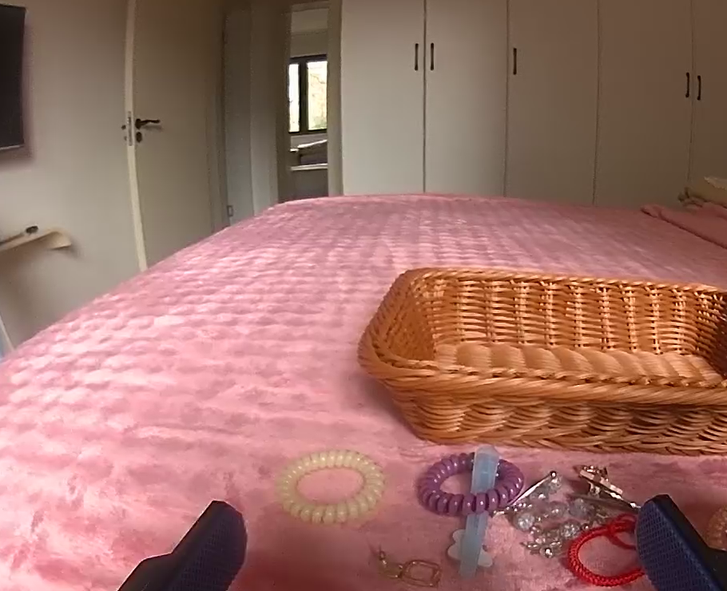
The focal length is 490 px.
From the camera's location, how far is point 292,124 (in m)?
4.480

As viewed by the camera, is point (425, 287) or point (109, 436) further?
point (425, 287)

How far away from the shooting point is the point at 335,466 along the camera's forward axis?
252 mm

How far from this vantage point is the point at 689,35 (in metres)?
1.710

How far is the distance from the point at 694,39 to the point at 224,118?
3.385 m

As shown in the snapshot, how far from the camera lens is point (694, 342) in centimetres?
34.7

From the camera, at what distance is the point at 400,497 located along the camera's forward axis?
0.228 meters

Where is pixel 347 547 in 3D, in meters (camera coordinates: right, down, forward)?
(-0.010, 0.110, 0.198)

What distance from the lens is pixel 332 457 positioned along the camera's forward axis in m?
0.255

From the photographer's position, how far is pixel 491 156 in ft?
6.763

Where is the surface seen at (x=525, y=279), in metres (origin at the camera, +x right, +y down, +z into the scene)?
(0.131, -0.015, 0.387)

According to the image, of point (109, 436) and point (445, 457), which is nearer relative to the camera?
point (445, 457)

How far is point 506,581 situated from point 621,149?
7.333 feet

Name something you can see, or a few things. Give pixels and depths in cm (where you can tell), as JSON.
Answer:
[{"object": "cream spiral coil tie", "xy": [331, 485]}, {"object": "red cord bracelet", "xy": [602, 555]}, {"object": "pale blue translucent clip", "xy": [476, 519], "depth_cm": 20.4}, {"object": "plush pink quilted blanket", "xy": [203, 383], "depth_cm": 35.6}, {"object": "small gold earring", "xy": [411, 569], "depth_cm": 18.3}, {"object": "rectangular woven wicker basket", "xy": [594, 359], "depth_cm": 34.8}]

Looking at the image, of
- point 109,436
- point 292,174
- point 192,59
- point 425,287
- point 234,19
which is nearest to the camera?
point 109,436

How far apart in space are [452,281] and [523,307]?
0.062 metres

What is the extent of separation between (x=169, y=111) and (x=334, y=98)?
901mm

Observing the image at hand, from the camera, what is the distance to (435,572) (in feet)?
0.589
